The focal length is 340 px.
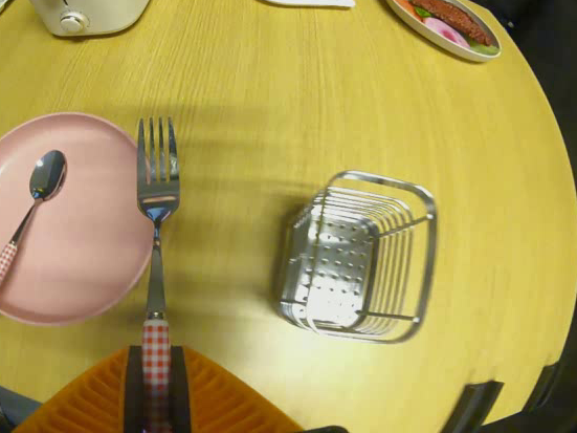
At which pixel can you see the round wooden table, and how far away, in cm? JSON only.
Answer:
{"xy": [268, 89], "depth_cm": 31.6}

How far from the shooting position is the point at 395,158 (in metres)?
0.315

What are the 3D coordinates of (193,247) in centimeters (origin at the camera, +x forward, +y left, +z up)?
(25.9, 7.4, -2.8)

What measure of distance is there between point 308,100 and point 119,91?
0.187m

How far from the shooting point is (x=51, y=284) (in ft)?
0.724

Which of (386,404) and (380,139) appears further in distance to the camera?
(380,139)

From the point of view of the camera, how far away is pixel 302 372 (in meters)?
0.247

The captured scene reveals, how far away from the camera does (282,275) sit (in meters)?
0.265

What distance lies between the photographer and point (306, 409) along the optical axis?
240 millimetres

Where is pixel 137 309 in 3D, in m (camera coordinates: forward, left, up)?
(0.239, 0.113, -0.085)

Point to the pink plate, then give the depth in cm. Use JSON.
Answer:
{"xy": [88, 269], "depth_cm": 23.1}

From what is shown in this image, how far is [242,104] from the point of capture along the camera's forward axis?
307mm

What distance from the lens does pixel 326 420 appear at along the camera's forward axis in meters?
0.240

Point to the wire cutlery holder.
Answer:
(360, 253)

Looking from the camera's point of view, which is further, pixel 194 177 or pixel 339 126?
pixel 339 126

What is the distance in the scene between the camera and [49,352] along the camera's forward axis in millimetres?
212

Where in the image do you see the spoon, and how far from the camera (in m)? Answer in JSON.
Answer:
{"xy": [22, 233], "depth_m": 0.222}

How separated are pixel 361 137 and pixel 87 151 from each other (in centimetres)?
25.3

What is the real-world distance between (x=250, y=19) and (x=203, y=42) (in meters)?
0.075

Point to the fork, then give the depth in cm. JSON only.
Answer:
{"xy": [158, 186], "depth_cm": 18.0}

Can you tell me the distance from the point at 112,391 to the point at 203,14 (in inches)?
16.94
